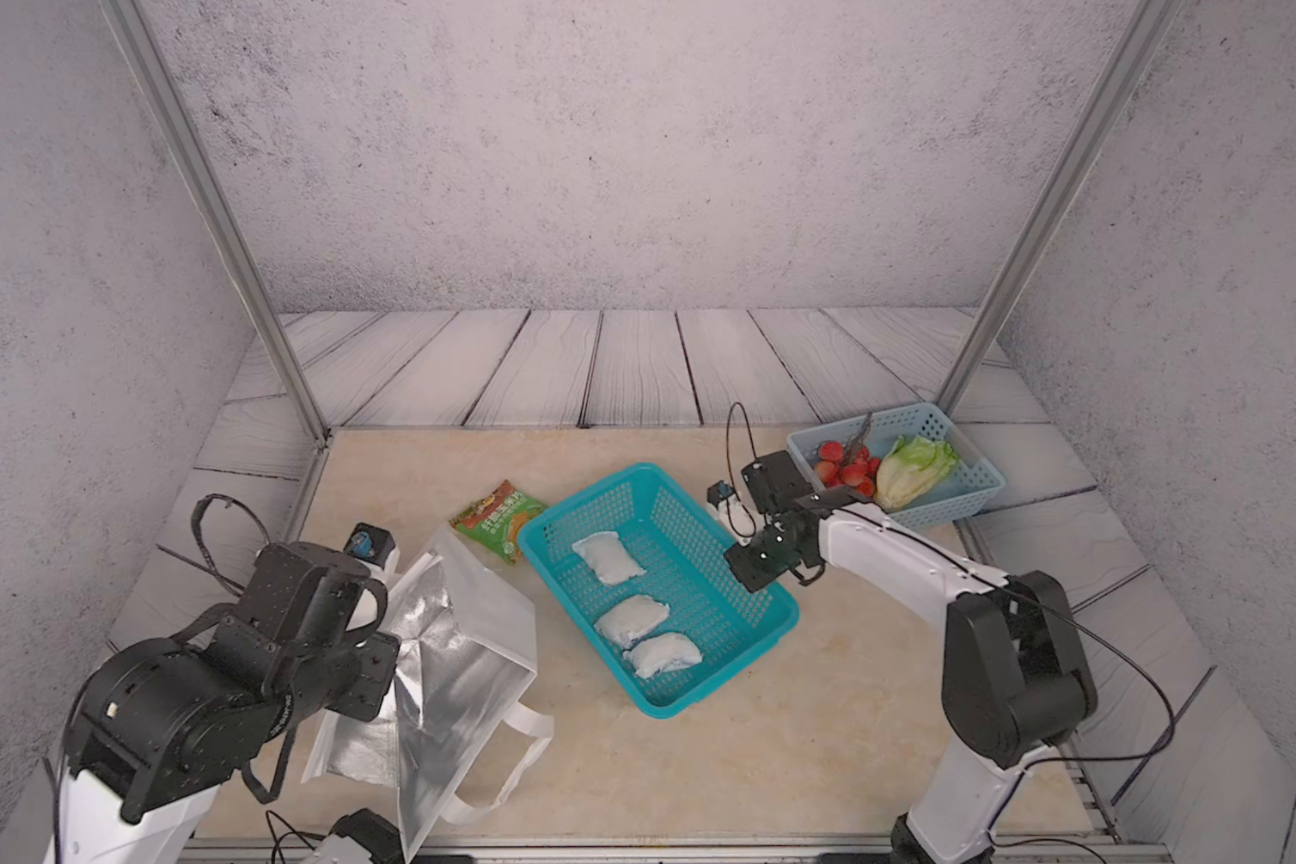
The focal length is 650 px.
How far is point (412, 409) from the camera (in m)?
1.24
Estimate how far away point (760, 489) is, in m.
0.78
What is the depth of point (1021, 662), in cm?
51.9
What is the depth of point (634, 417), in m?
1.26
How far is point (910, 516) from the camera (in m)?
1.03
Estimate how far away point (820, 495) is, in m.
0.70
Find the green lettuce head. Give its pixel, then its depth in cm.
(913, 466), 108.6 cm
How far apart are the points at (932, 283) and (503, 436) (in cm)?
78.1
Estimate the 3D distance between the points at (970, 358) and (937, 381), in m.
0.09
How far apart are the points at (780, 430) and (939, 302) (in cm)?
33.7
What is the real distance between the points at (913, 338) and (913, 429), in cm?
16.6
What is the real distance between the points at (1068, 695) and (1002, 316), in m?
0.77
